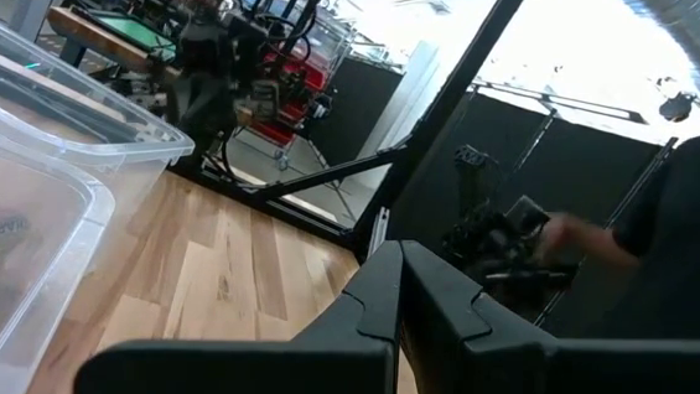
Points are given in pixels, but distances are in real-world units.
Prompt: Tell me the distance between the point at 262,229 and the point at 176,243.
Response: 18.7 cm

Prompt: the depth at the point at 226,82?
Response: 48.4 cm

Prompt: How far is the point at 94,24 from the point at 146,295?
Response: 175.1 cm

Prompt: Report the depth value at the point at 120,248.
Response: 43.6 cm

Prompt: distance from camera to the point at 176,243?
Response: 50.4 cm

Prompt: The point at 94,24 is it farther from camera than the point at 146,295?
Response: Yes

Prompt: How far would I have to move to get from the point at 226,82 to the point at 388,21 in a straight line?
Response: 522.3 cm

